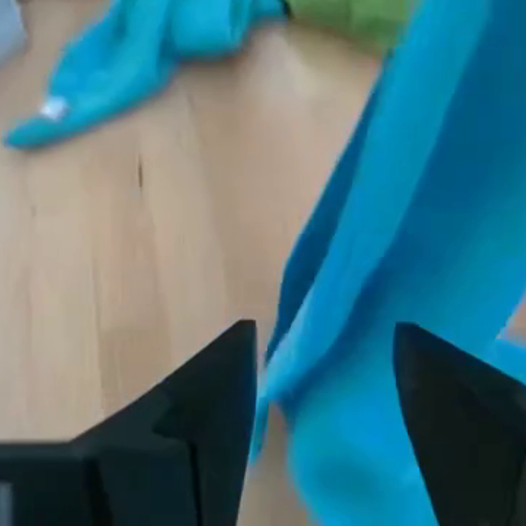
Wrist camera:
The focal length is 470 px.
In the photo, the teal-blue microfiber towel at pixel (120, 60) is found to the left of the gripper.
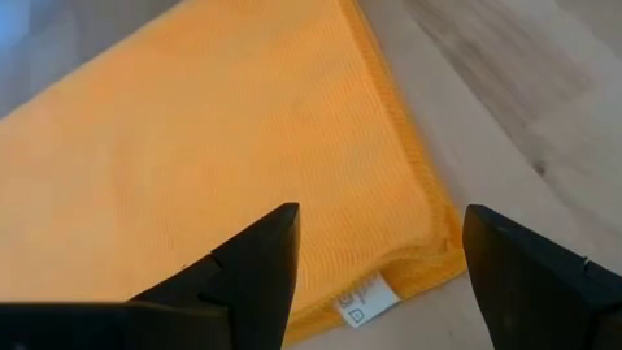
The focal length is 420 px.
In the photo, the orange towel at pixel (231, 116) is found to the left of the gripper.
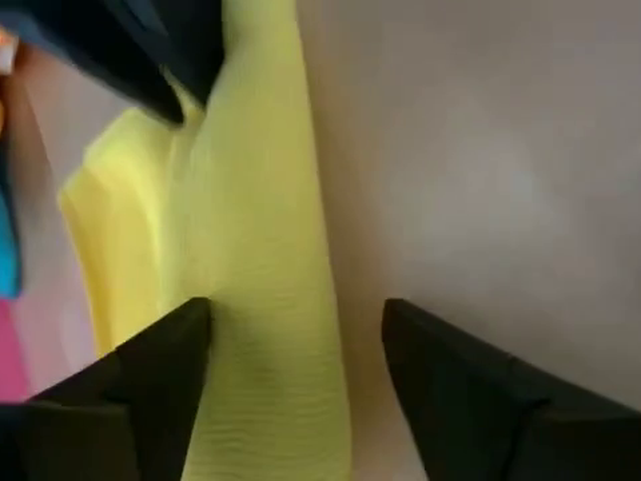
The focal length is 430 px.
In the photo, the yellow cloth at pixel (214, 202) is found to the left of the gripper.
